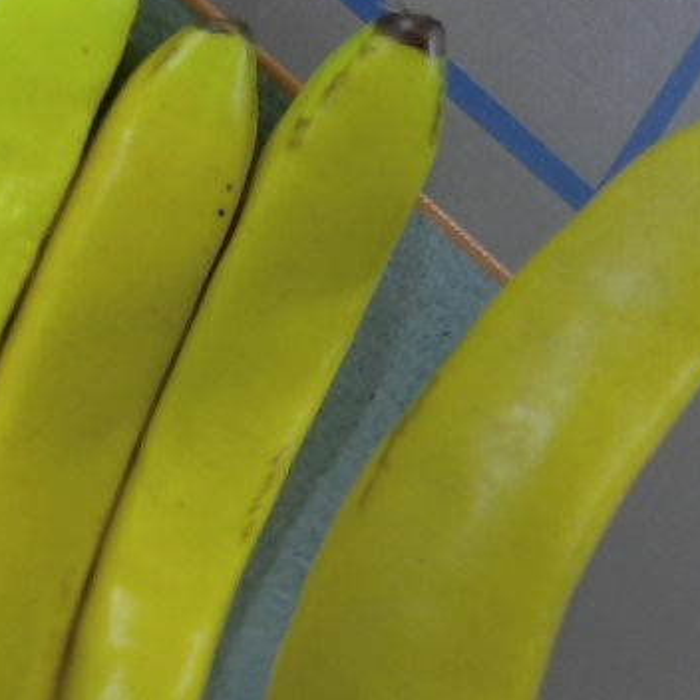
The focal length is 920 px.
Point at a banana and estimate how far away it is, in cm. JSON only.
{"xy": [464, 535], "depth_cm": 12.3}
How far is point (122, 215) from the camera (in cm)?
19.3
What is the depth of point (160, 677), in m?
0.20
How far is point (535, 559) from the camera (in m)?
0.12
